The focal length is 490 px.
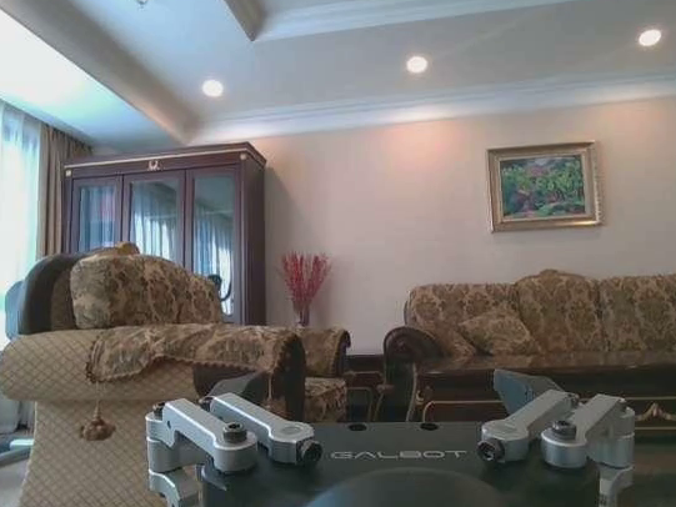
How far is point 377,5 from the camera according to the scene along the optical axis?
293.0cm

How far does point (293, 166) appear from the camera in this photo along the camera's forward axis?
3.972m

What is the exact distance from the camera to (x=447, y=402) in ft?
5.094

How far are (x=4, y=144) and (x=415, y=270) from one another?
3.112 m

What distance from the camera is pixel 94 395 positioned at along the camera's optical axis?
144.3cm

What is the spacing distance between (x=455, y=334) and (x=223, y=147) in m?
2.107

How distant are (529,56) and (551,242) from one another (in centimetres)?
130.0

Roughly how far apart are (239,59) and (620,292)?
9.560ft

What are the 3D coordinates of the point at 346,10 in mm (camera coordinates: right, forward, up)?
(54, 2966, 1452)

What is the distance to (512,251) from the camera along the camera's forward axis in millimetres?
3529

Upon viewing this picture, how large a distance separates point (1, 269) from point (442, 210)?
3.185 meters

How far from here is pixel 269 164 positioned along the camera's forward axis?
4017 millimetres

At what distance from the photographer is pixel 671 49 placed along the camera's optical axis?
3.249 m

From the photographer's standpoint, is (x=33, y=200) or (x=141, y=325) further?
(x=33, y=200)

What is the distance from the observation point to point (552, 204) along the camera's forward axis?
11.542 ft

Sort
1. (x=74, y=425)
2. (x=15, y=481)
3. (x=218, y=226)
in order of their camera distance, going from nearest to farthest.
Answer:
(x=74, y=425), (x=15, y=481), (x=218, y=226)

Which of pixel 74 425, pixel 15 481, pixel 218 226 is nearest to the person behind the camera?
pixel 74 425

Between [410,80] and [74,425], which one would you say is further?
[410,80]

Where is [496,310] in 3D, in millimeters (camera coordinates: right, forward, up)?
(1027, 3130, -369)

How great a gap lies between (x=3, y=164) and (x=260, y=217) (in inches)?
72.72

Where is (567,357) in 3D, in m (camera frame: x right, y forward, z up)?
(0.859, 1.787, -0.391)

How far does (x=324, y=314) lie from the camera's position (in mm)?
3718

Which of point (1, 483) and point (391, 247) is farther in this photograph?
point (391, 247)
